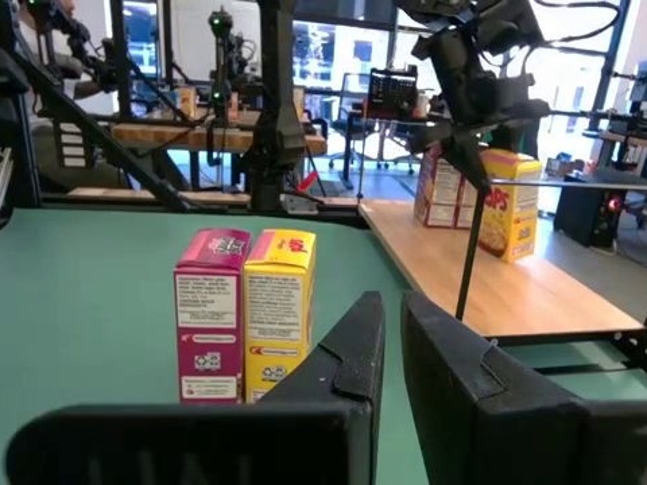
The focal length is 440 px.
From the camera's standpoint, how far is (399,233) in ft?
1.921

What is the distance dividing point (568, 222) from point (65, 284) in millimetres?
3479

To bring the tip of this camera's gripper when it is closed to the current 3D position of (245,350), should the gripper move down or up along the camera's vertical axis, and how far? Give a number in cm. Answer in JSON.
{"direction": "down", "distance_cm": 5.0}

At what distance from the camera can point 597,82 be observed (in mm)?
3387

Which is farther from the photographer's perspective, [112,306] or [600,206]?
[600,206]

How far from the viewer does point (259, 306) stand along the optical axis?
27.3 centimetres

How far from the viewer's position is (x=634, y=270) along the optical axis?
8.555 feet

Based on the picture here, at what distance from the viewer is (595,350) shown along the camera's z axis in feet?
1.367

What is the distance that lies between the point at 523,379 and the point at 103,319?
412mm

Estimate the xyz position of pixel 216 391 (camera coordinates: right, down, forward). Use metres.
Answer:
(-0.069, 0.096, 0.288)

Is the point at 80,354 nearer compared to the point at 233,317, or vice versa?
the point at 233,317

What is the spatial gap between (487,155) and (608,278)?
8.111 ft

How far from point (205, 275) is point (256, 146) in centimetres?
47.2

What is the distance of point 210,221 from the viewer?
25.78 inches

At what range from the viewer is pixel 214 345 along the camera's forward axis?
27.7 centimetres

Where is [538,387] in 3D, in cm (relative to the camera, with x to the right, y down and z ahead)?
(3.0, 2.0, 5.9)

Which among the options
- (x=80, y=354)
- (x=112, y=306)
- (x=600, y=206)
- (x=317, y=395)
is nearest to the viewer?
(x=317, y=395)

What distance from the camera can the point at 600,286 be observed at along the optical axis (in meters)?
2.363

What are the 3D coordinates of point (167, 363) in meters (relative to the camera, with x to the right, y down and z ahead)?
(-0.121, 0.094, 0.351)

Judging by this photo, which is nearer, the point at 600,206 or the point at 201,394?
the point at 201,394

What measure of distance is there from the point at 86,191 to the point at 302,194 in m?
0.344

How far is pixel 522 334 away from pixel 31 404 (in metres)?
0.370

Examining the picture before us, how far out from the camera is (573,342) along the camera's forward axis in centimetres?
42.3

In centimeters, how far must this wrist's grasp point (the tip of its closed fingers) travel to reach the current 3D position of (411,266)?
39.6

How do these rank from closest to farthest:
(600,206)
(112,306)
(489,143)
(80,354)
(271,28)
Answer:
(80,354)
(112,306)
(489,143)
(271,28)
(600,206)

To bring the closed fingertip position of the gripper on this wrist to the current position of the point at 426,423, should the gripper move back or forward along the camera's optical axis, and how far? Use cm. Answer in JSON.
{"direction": "back", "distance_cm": 2.5}

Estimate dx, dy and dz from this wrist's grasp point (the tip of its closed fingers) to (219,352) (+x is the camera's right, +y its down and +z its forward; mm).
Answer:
(-84, 50, 171)
